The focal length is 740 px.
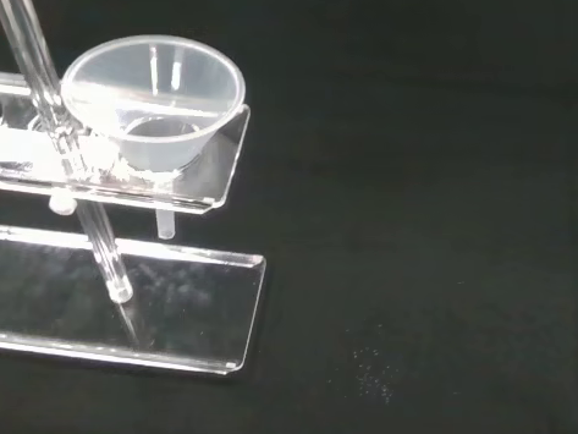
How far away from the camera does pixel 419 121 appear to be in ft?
2.178

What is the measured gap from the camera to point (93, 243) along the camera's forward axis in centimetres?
49.8

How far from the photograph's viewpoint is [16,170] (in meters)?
0.403

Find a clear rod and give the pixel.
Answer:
[51, 111]

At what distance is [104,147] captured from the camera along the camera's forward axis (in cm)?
40.6

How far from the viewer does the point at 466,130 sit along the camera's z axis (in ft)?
2.154

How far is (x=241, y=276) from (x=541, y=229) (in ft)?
0.792

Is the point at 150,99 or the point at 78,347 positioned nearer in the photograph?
the point at 150,99

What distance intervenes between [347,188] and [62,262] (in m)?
0.230

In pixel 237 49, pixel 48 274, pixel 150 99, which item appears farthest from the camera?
pixel 237 49

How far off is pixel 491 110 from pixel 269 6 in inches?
10.11

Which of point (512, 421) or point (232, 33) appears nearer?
point (512, 421)

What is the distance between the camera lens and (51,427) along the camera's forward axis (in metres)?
0.502

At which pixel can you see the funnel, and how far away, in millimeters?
(154, 104), 417 millimeters

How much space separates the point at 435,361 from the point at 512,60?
33.6 cm

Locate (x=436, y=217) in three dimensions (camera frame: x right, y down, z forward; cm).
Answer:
(11.9, 0.0, 59.8)

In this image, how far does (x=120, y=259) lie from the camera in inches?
20.69

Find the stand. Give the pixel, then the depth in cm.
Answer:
(93, 300), 55.9 cm

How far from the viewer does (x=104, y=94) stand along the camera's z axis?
1.329 ft

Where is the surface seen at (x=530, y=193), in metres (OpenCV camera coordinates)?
(0.200, -0.019, 0.610)
